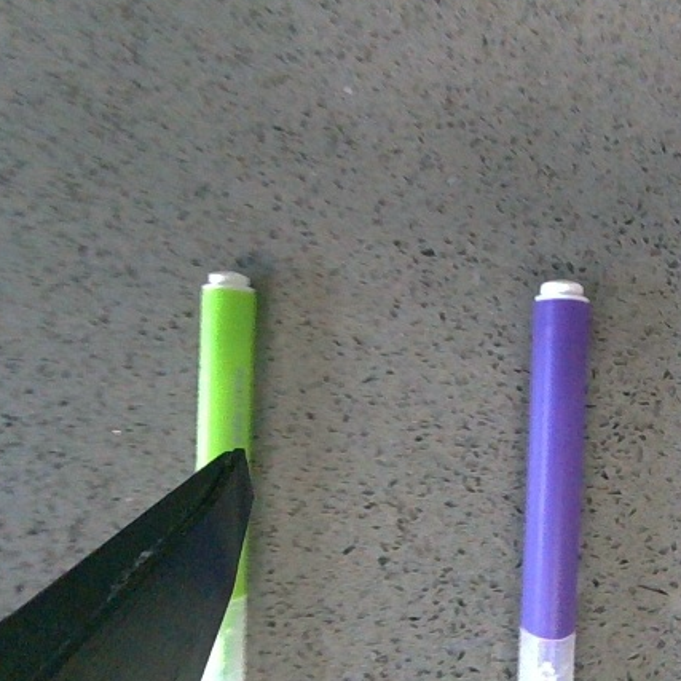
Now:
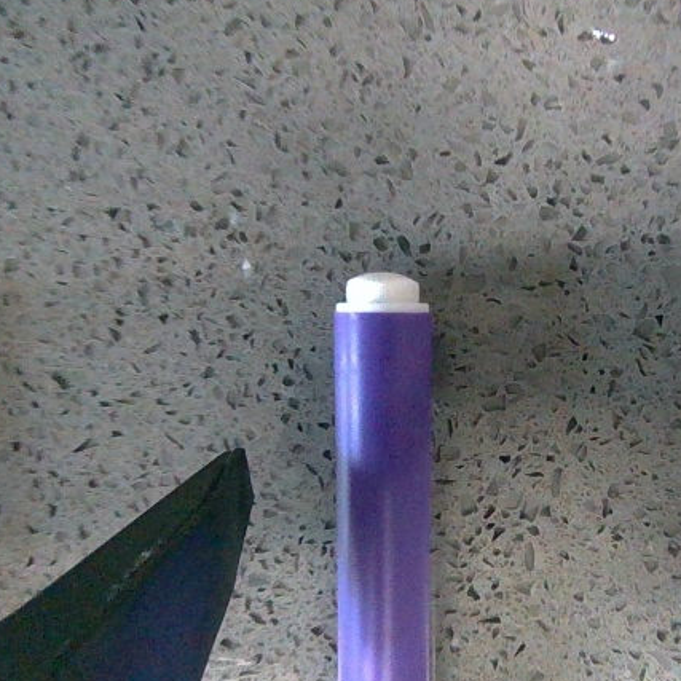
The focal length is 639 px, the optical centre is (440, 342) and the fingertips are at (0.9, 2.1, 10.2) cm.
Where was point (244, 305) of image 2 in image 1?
[473, 299]
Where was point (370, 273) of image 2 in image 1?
[553, 280]
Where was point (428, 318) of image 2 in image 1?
[588, 306]
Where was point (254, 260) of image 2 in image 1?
[481, 273]
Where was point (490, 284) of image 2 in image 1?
[620, 291]
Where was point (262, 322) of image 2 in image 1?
[483, 309]
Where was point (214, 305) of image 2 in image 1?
[455, 298]
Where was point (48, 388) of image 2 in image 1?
[350, 344]
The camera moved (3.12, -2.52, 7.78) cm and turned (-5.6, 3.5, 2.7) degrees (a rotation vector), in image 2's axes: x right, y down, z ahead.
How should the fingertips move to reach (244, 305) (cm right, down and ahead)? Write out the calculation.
In image 1: (473, 299)
Lens distortion: small
Corrected for the turn = (473, 299) rotated by (5.6, -3.5, -2.7) degrees = (431, 235)
Disparity in x = 431 - 244 = 187 px
Pixels from centre = 431 - 440 = -9 px
Depth = (focal length · move right - pixels from centre · move ahead) / disparity = (639 · 3.12 - (-9) · 7.78) / 187 = (1993.68 - (-70.02)) / 187 = 2063.7 / 187 = 11.0 cm
Right of the camera = (x - centre x) · depth / focal length = (244 - 440) · 11.0 / 639 = -3.4 cm
Down from the camera = (y - centre y) · depth / focal length = (305 - 342) · 11.0 / 639 = -0.6 cm
From the fingertips = (right, down, depth) - fingertips = (-3.4, -0.6, 11.0) - (0.9, 2.1, 10.2) = (-4.3, -2.7, 0.8) cm
Would closing now pinch that exact spot? no
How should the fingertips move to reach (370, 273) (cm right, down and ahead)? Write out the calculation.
In image 1: (553, 280)
Lens distortion: small
Corrected for the turn = (553, 280) rotated by (5.6, -3.5, -2.7) degrees = (510, 213)
Disparity in x = 510 - 370 = 140 px
Pixels from centre = 510 - 440 = 70 px
Depth = (focal length · move right - pixels from centre · move ahead) / disparity = (639 · 3.12 - 70 · 7.78) / 140 = (1993.68 - 544.6) / 140 = 1449.08 / 140 = 10.4 cm
Right of the camera = (x - centre x) · depth / focal length = (370 - 440) · 10.4 / 639 = -1.1 cm
Down from the camera = (y - centre y) · depth / focal length = (273 - 342) · 10.4 / 639 = -1.1 cm
From the fingertips = (right, down, depth) - fingertips = (-1.1, -1.1, 10.4) - (0.9, 2.1, 10.2) = (-2.0, -3.2, 0.2) cm
Would closing now pinch that exact spot? no
